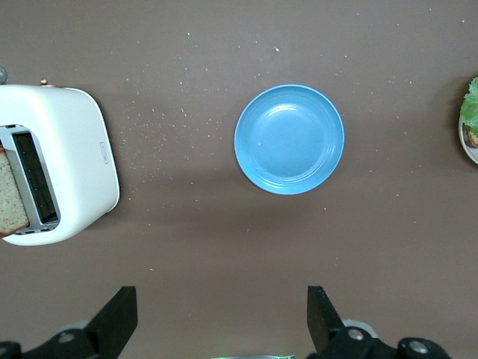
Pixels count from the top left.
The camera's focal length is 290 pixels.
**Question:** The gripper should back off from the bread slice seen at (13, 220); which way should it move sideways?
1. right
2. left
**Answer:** 1

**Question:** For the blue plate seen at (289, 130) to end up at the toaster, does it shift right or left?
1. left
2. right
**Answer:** 1

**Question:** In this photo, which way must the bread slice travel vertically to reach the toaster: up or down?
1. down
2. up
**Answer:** 2

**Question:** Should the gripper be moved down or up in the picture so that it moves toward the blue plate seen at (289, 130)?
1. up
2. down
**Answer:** 1

